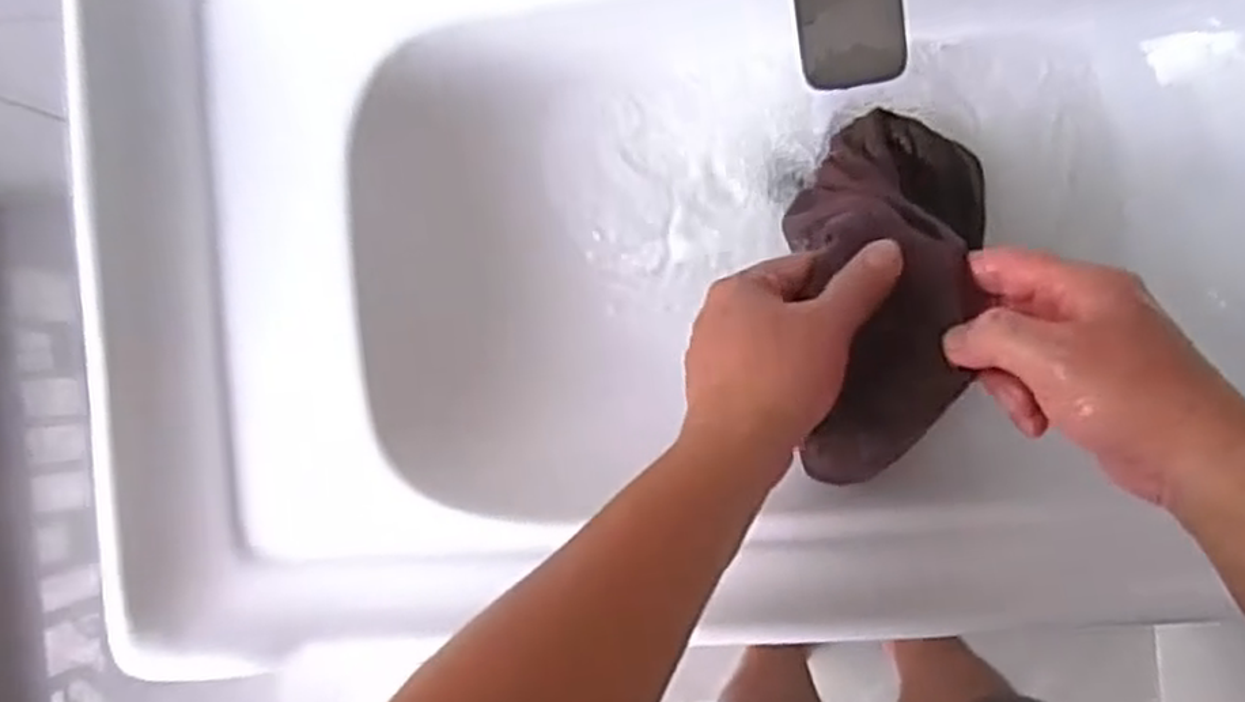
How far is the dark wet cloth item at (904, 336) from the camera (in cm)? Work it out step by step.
Edge pixels: (873, 109), (880, 472)
Actual size ≈ 20.2 cm
Size in pixels = √((880 - 873)² + (472 - 109)²) = 363 px
Focal length ≈ 990 px
Distance = focal length · actual size / size in pixels = 990 · 20.2 / 363 = 55.1 cm
